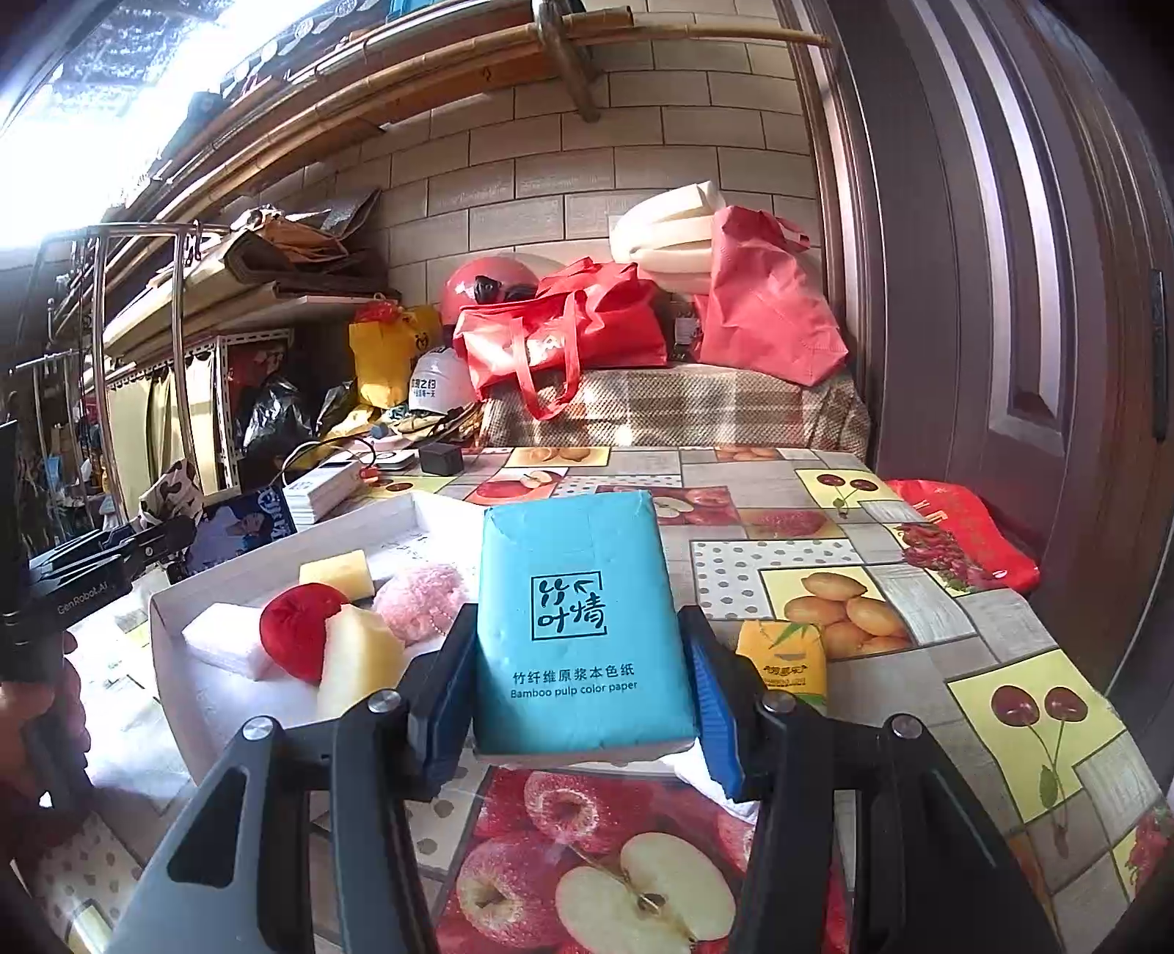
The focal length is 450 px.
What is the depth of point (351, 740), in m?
0.062
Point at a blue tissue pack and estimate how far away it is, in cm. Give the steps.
Position in the image: (580, 657)
Edge pixels: (479, 636), (676, 622)
Span in the image = √((676 - 479)² + (636 - 622)²) = 197 px
True span ≈ 4.7 cm
Distance = focal length · true span / span in the image = 450 · 4.7 / 197 = 10.7 cm
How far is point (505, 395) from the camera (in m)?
0.872
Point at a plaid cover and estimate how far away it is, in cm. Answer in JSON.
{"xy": [687, 405], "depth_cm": 79.6}
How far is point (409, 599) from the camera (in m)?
0.250
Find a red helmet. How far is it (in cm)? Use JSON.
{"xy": [491, 279], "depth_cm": 91.0}
